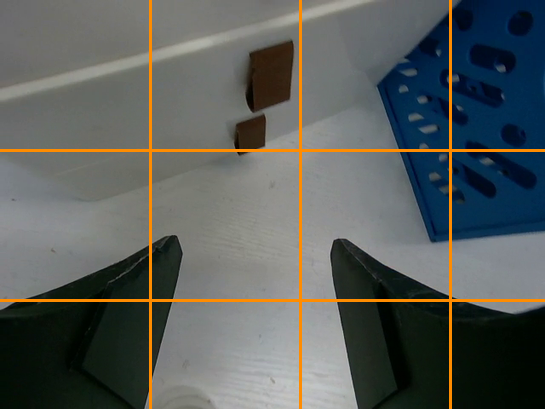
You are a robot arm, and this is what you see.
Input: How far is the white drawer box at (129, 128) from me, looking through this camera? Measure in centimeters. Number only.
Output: 16.0
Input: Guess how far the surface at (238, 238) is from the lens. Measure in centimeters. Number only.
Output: 26.5
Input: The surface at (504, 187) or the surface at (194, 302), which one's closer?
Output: surface at (504, 187)
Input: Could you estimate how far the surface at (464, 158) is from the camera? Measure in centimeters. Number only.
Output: 23.5
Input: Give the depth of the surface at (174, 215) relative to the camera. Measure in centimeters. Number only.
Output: 26.0
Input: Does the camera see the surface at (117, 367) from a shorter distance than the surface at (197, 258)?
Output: yes
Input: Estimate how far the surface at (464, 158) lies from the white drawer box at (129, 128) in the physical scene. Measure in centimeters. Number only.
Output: 22.0
